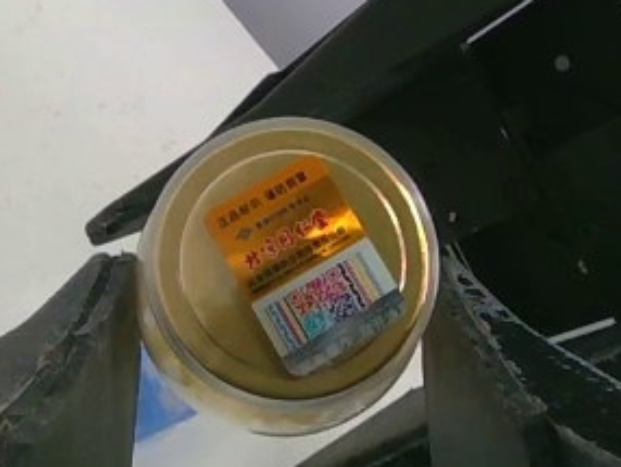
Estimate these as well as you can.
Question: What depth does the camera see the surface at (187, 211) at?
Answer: about 4.5 inches

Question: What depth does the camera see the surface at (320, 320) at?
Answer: about 4.4 inches

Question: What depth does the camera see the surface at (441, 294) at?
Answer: about 4.9 inches

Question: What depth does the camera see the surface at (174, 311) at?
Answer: about 4.5 inches

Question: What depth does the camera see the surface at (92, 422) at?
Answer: about 3.9 inches

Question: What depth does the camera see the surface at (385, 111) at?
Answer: about 7.8 inches

